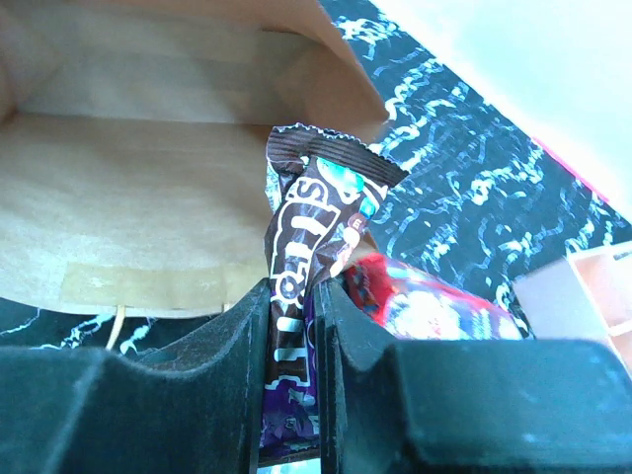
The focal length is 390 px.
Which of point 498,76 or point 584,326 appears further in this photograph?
point 498,76

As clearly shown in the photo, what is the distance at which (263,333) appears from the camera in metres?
0.118

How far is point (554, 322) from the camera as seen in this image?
433mm

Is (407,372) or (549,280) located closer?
(407,372)

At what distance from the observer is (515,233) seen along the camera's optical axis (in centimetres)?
52.4

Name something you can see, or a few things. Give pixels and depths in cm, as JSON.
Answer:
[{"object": "small brown candy bar", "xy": [314, 198], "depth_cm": 14.3}]

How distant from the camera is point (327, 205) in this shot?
0.143 m

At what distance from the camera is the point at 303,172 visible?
0.146 m

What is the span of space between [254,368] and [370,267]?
27.3cm

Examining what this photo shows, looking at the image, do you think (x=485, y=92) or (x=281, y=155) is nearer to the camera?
(x=281, y=155)

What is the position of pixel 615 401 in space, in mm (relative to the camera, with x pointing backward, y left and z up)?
(-31, -24, -13)

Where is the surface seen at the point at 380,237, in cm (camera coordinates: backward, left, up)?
(-45.8, -7.5, 0.4)

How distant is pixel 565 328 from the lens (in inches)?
16.63

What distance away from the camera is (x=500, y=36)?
1.932 ft

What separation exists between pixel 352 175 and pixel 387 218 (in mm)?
332

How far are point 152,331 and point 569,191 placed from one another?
612mm

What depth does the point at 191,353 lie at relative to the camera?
0.245ft

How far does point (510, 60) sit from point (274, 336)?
652 mm
